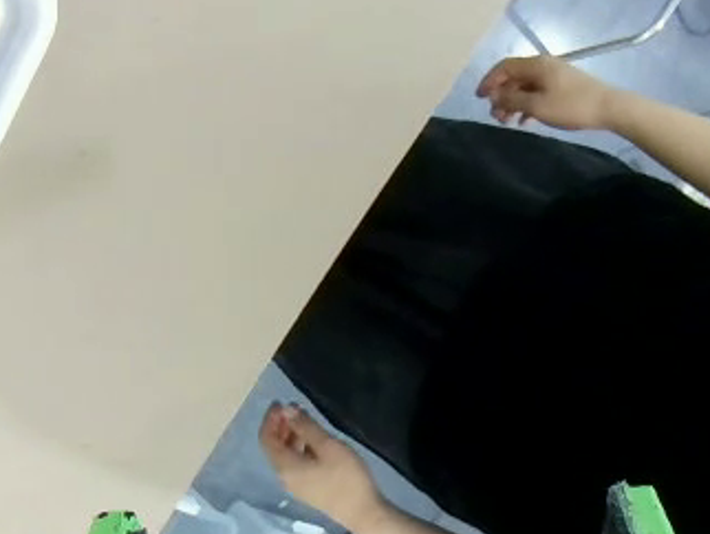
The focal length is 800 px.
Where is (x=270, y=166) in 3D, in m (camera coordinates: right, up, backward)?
(-0.057, 0.067, -0.532)

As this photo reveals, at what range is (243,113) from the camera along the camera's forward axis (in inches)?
20.05

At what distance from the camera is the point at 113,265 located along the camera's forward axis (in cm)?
48.8

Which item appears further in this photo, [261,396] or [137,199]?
[261,396]

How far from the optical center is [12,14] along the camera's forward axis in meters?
0.40

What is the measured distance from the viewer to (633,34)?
2.16 metres

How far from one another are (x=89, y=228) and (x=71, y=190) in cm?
2.7

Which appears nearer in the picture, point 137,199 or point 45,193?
point 45,193

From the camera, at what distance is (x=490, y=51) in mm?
1862

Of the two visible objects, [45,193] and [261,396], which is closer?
[45,193]

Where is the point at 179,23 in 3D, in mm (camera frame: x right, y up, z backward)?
(-105, 148, -463)

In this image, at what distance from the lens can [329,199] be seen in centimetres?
57.0

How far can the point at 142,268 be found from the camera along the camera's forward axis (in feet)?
1.64

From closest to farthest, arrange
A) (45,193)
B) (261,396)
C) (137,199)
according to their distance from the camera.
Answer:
1. (45,193)
2. (137,199)
3. (261,396)

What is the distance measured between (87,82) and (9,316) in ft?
0.48

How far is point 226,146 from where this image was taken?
508 millimetres

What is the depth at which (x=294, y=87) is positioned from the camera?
0.52m

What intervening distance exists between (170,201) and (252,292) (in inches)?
3.69

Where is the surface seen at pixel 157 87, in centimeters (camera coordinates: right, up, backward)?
(-11.9, 11.0, -46.8)

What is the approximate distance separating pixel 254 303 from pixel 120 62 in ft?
0.64

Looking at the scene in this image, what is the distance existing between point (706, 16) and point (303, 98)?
7.355 feet

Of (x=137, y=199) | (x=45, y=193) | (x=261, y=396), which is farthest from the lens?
(x=261, y=396)

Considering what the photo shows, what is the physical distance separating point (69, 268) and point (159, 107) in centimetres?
11.2
